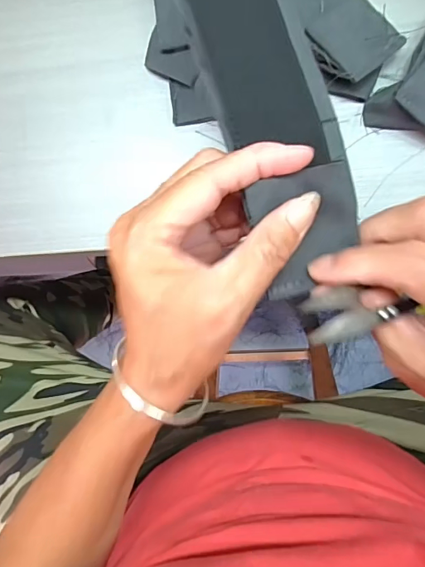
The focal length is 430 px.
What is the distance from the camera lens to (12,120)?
1.118ft

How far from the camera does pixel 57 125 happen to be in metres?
0.343

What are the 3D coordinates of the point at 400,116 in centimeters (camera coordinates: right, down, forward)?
(12.8, -11.4, 29.4)

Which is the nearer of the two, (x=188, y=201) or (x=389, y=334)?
(x=188, y=201)

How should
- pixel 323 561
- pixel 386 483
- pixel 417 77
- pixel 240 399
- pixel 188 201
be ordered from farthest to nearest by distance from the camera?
pixel 240 399, pixel 386 483, pixel 417 77, pixel 323 561, pixel 188 201

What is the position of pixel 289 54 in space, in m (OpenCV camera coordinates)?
(0.034, -0.101, 0.190)

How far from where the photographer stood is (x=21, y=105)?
1.112ft

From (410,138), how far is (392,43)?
63 millimetres

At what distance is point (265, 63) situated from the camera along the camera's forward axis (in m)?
0.194

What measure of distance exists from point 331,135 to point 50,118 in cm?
24.8

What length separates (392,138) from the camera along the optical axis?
30.7 centimetres

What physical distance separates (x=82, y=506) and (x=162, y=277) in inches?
5.80

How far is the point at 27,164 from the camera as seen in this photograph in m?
0.349

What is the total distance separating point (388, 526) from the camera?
0.244 meters

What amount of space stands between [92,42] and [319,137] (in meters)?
0.238

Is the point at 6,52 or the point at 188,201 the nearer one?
the point at 188,201

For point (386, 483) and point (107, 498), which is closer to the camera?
point (107, 498)

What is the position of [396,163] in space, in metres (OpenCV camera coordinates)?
(0.131, -0.085, 0.308)

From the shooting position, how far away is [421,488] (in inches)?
12.40

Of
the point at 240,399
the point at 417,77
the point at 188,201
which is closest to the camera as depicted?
the point at 188,201

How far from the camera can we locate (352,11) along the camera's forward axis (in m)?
0.291

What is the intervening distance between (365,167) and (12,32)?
11.42 inches

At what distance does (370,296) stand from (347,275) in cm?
2.0
